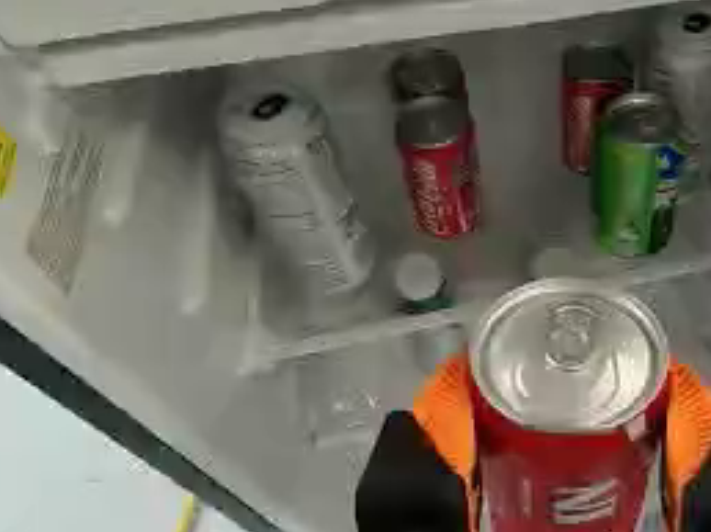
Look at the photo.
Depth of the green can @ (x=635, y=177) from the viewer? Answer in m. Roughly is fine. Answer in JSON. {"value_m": 0.42}
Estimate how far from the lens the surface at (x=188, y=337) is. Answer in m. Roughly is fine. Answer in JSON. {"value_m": 0.44}
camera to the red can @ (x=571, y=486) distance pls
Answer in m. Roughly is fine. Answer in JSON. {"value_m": 0.17}
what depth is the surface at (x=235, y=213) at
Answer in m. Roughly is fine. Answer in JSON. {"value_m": 0.53}
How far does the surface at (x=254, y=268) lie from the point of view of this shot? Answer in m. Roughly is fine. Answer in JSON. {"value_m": 0.54}
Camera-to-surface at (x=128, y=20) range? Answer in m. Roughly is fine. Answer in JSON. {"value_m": 0.31}
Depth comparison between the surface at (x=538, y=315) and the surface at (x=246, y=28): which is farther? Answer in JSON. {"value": "surface at (x=246, y=28)"}
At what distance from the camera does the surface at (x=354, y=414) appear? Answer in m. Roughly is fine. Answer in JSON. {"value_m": 0.63}
